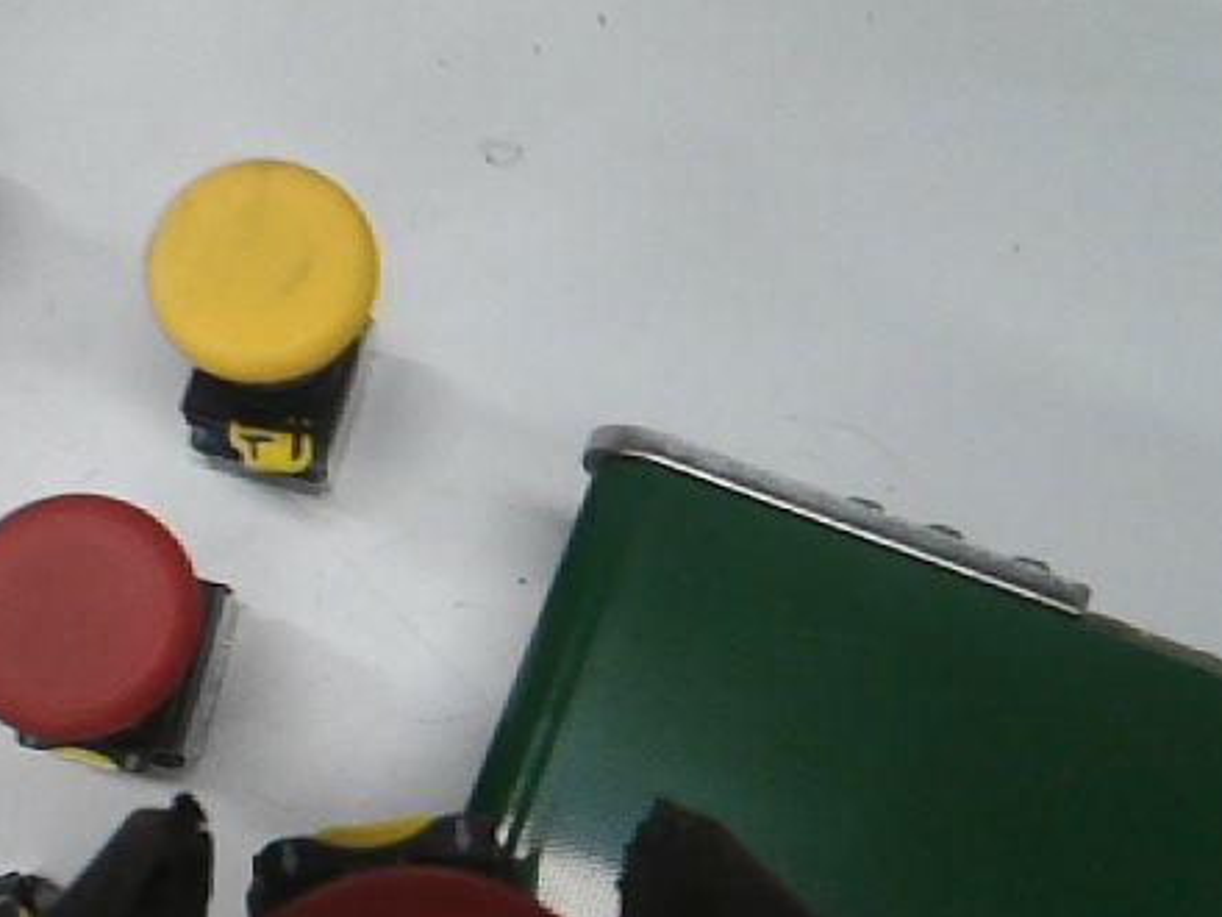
For a 4 in opening, is the yellow button at x=262, y=254 narrow enough?
Yes.
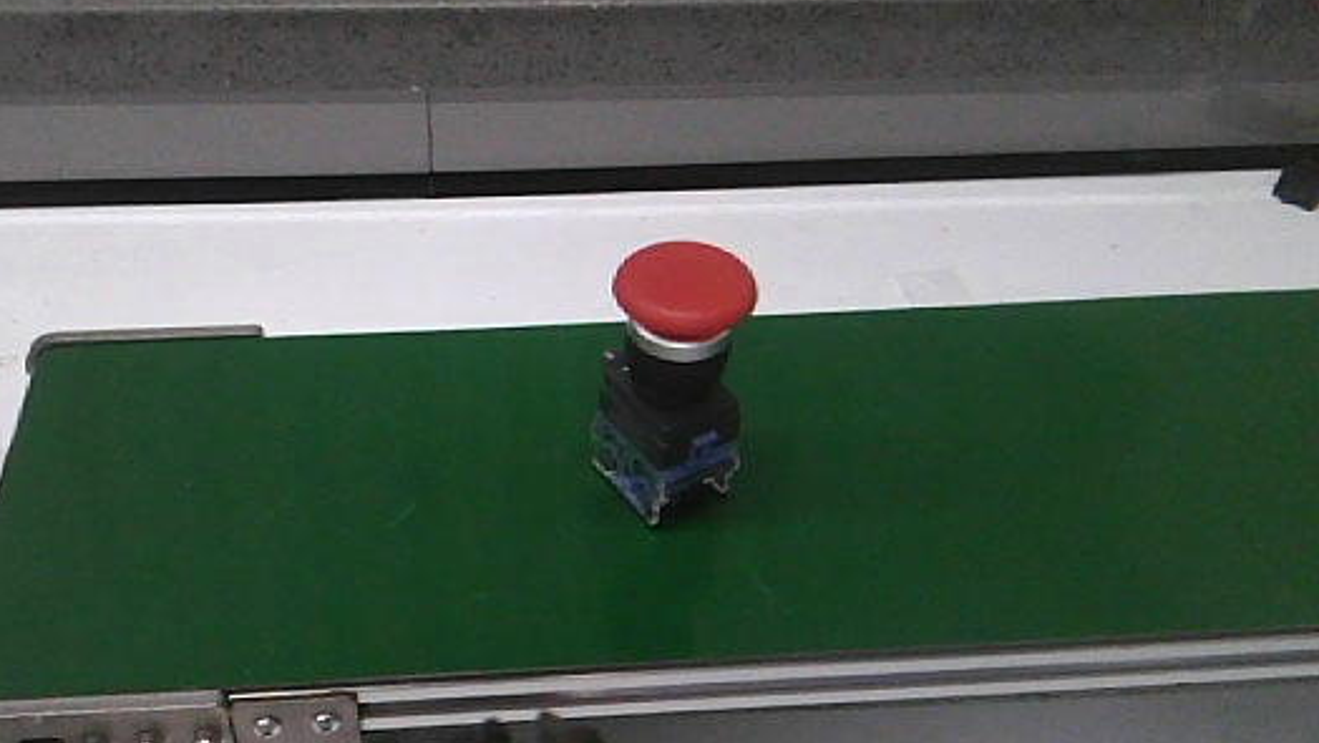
For a 3.2 in opening, is the red button at x=680, y=288 narrow enough?
Yes.
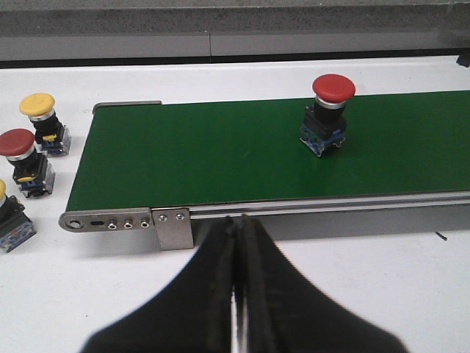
For a 0.7 in opening, is the red-capped button at x=335, y=88 narrow enough?
No.
